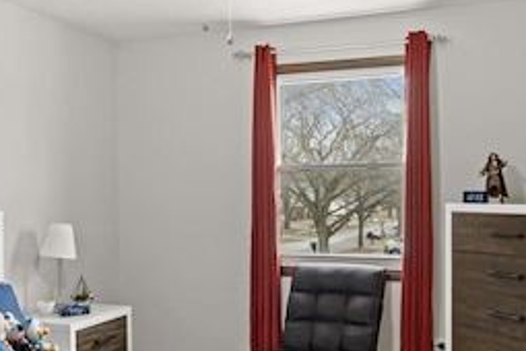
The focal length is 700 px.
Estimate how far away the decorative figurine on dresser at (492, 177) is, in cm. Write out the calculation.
Edges: (492, 152), (495, 200)
Real size: about 29.2 cm
Size in pixels = sqrt((495 - 492)^2 + (200 - 152)^2) = 48 px
Distance from the camera = focal length * real size / size in pixels = 700 * 29.2 / 48 = 425.8 cm
